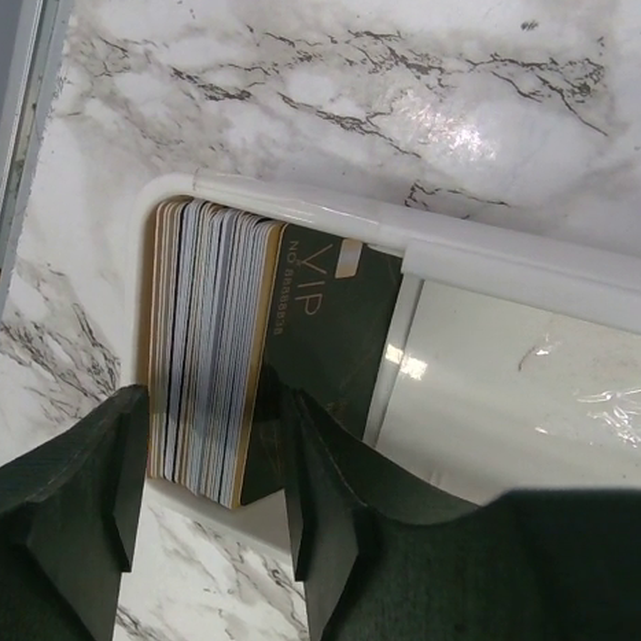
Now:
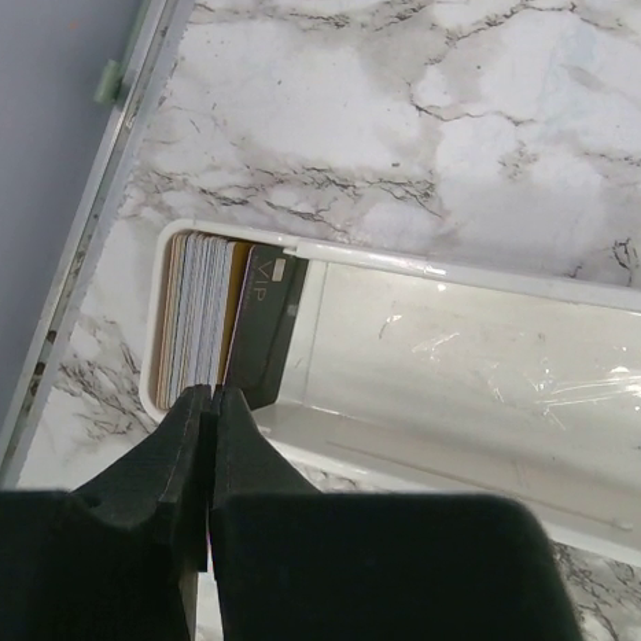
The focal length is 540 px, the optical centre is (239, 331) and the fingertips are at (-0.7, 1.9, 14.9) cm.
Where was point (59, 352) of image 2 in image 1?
[1, 302]
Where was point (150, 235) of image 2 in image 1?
[101, 147]
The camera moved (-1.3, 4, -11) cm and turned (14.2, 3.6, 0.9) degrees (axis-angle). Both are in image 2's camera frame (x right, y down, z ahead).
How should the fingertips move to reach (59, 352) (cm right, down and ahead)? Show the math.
Match in image 1: (1, 302)
Lens distortion: small
Corrected for the turn = (1, 302) rotated by (-14.2, -3.6, -0.9) degrees = (-45, 443)
Disparity in x = -45 − 59 = -104 px
Pixels from centre = -45 − 239 = -284 px
Depth = (focal length × move right − pixels from centre × move ahead) / disparity = (540 × (-1.3) − (-284) × (-11)) / (-104) = (-702 − 3124) / (-104) = -3826 / (-104) = 36.8 cm
Right of the camera = (x − centre x) × depth / focal length = (59 − 239) × 36.8 / 540 = -12.3 cm
Down from the camera = (y − centre y) × depth / focal length = (352 − 331) × 36.8 / 540 = 1.4 cm
Offset = (right, down, depth) − fingertips = (-12.3, 1.4, 36.8) − (-0.7, 1.9, 14.9) = (-11.6, -0.5, 21.9) cm
Is that point where the fingertips would close? no
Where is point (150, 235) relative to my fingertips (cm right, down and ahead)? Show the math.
Match in image 1: (101, 147)
Lens distortion: small
Corrected for the turn = (101, 147) rotated by (-14.2, -3.6, -0.9) degrees = (70, 288)
Disparity in x = 70 − 150 = -80 px
Pixels from centre = 70 − 239 = -169 px
Depth = (focal length × move right − pixels from centre × move ahead) / disparity = (540 × (-1.3) − (-169) × (-11)) / (-80) = (-702 − 1859) / (-80) = -2561 / (-80) = 32.0 cm
Right of the camera = (x − centre x) × depth / focal length = (150 − 239) × 32.0 / 540 = -5.3 cm
Down from the camera = (y − centre y) × depth / focal length = (235 − 331) × 32.0 / 540 = -5.7 cm
Offset = (right, down, depth) − fingertips = (-5.3, -5.7, 32.0) − (-0.7, 1.9, 14.9) = (-4.6, -7.6, 17.1) cm
Is that point where the fingertips would close? no
